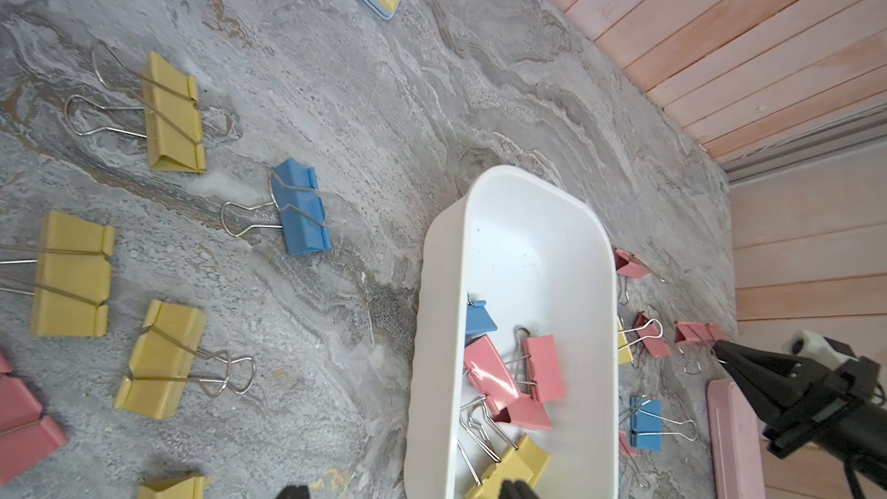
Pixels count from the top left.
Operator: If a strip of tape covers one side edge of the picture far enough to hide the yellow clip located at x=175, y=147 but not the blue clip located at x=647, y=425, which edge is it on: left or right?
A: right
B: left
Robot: B
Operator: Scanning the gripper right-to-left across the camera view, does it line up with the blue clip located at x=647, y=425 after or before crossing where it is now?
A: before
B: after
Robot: A
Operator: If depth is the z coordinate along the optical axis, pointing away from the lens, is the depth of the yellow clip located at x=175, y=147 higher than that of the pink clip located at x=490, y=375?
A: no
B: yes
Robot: A
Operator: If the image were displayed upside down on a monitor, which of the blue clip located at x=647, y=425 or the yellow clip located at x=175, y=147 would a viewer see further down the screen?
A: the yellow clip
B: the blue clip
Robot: A
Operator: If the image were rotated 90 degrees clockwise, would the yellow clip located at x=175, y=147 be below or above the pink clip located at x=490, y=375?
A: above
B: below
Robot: A
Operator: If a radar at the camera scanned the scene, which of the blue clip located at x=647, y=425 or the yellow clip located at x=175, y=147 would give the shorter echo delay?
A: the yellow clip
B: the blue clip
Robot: A
